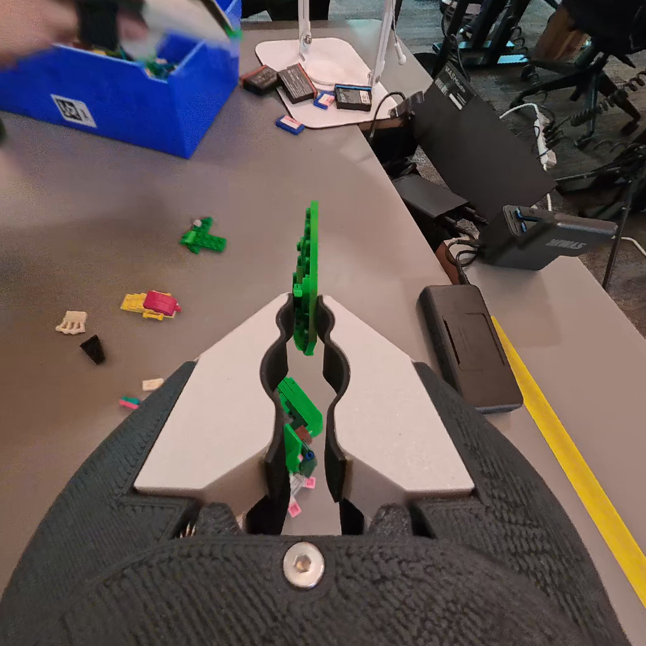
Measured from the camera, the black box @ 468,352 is 32.0 centimeters away.
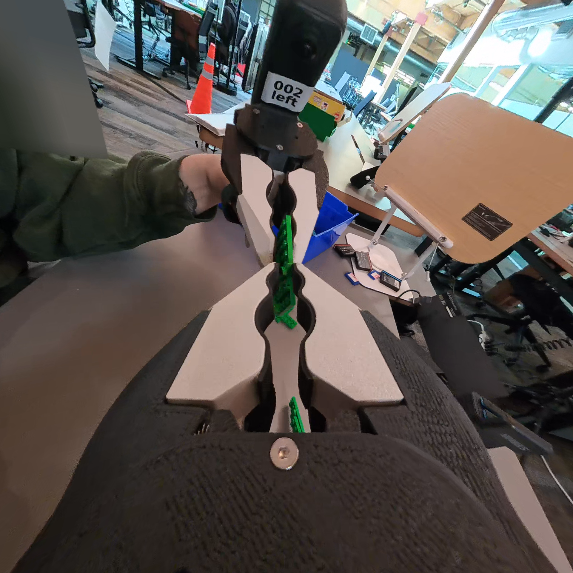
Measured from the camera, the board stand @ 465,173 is 47.9 centimeters away.
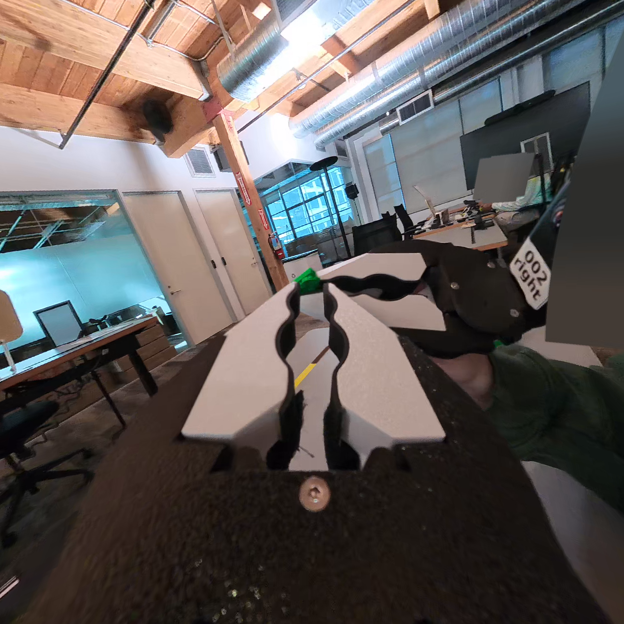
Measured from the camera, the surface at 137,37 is 262.1 centimeters away.
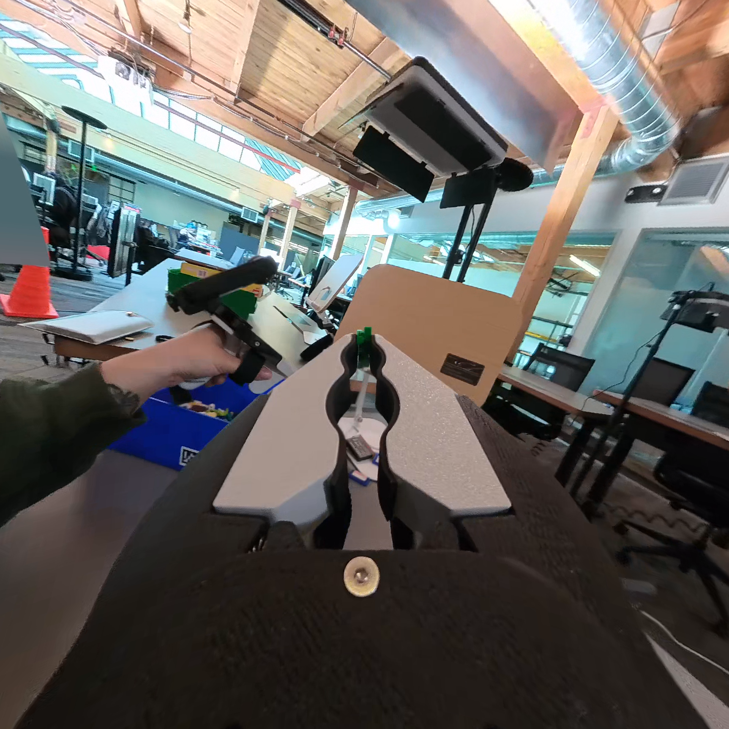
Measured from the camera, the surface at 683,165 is 290.0 centimeters away.
